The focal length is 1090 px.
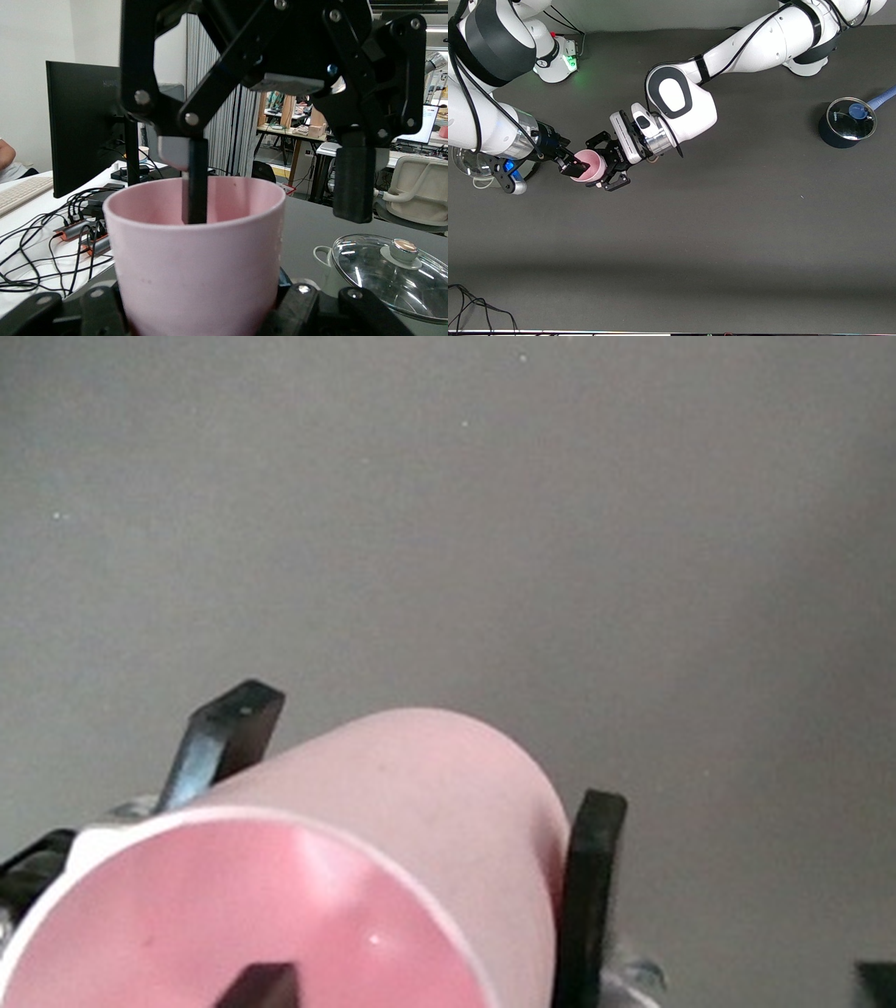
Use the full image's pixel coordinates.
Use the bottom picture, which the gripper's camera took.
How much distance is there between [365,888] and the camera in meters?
0.23

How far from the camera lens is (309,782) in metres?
0.17

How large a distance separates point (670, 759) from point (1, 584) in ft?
1.17

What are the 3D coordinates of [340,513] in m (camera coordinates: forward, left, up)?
(0.540, 0.051, 0.078)

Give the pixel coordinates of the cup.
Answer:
[326, 936]

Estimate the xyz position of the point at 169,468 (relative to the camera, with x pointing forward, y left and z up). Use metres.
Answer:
(0.546, 0.132, 0.099)

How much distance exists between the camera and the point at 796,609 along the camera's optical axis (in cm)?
52.1

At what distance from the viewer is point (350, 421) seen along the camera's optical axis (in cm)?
51.8

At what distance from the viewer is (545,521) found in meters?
0.52

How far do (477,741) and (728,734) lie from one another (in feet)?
1.26

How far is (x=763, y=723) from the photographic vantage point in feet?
1.81

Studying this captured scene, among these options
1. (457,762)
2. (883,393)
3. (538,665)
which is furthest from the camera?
(538,665)

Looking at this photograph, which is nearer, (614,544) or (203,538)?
(614,544)

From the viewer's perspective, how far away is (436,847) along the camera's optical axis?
16.0 cm

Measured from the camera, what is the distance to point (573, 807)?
596 millimetres

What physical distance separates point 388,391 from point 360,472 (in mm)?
42

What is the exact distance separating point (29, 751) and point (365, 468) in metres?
0.26

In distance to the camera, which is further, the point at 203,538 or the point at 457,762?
the point at 203,538
